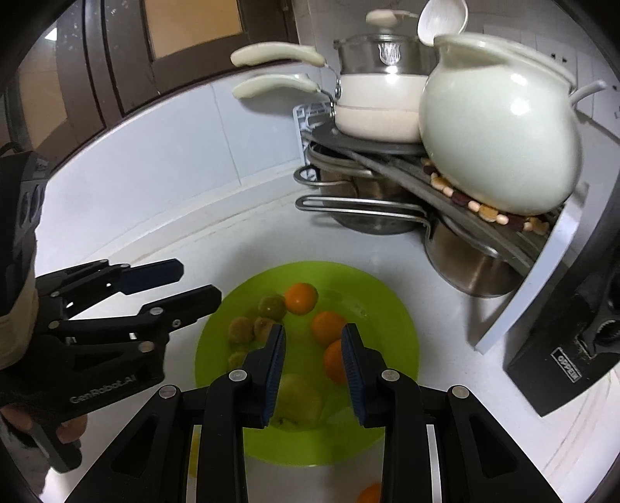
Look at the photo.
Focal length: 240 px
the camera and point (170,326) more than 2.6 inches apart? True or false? true
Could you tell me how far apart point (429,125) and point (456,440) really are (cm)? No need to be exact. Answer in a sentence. Point (429,125) and point (456,440) sit about 20 centimetres from each other.
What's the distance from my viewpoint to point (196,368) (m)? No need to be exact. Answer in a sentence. From where the picture was taken, point (196,368) is about 0.21 metres away.
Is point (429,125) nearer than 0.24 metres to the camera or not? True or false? true
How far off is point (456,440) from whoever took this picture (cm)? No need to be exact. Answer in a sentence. The range from the camera to point (456,440) is 4 centimetres.
